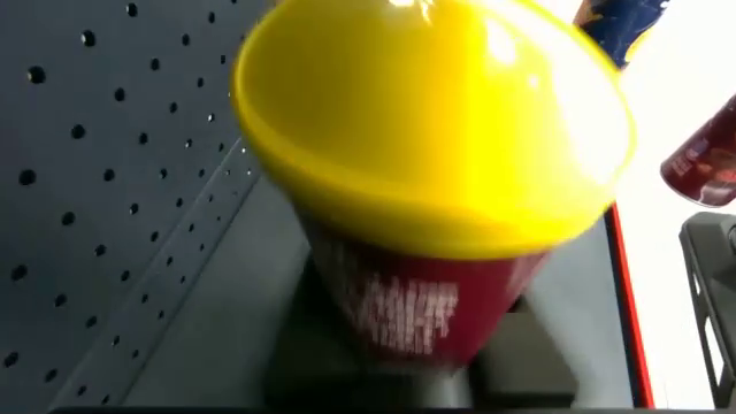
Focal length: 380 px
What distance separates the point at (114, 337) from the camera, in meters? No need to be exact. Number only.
0.20
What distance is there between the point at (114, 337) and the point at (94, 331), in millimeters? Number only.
15
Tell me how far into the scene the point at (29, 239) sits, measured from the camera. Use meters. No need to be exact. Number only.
0.15
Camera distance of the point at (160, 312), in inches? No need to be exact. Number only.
9
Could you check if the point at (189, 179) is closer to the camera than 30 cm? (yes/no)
Yes.
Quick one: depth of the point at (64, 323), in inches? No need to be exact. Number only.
7
